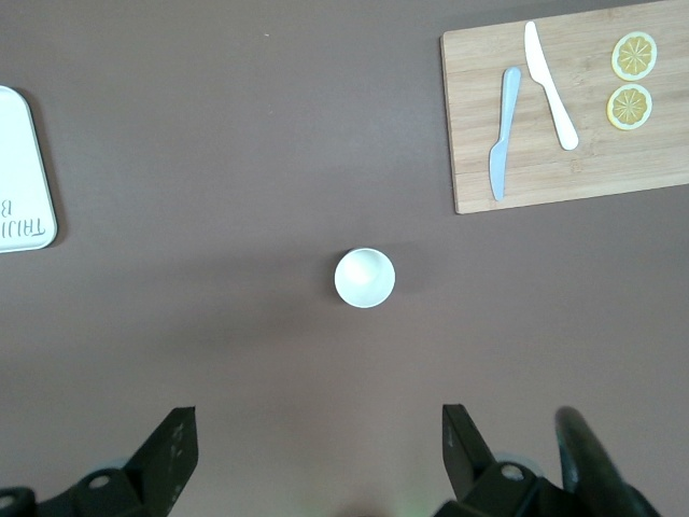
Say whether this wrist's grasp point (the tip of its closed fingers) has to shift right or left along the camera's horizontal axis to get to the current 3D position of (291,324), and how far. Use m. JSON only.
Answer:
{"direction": "left", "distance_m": 0.072}

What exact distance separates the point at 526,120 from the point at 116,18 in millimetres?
563

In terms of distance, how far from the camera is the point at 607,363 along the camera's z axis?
0.641m

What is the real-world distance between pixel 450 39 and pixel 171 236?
468mm

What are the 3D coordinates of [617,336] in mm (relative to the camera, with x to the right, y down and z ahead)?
(415, 117, 633)

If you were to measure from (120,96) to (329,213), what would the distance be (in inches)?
12.86

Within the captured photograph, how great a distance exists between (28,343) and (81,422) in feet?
0.483

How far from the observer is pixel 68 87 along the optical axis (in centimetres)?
55.9

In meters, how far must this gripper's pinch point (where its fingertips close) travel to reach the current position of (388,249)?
0.454

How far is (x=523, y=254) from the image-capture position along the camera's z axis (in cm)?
60.8

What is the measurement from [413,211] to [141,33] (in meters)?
0.438

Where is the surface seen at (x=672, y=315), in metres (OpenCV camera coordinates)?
(0.495, 0.083, 0.627)

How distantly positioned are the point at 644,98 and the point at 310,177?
1.527 feet

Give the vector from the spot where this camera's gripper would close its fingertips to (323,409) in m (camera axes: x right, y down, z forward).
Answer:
(-0.026, 0.174, 0.485)

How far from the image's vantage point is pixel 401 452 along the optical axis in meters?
0.665

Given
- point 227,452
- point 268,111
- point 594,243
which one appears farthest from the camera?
point 227,452

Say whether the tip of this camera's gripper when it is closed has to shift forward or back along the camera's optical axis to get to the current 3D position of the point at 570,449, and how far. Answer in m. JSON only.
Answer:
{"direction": "back", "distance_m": 0.056}

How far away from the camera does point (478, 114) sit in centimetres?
56.0

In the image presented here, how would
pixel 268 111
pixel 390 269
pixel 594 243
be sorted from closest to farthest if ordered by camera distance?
pixel 390 269, pixel 268 111, pixel 594 243

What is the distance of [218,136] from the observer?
1.881ft

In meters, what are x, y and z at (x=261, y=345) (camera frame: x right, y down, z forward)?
(-0.129, 0.128, 0.628)

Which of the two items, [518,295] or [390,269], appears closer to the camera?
[390,269]

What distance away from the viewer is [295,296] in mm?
616

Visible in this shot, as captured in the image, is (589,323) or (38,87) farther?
(589,323)

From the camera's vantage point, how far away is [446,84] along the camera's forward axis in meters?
0.556

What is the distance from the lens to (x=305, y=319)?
2.043 feet
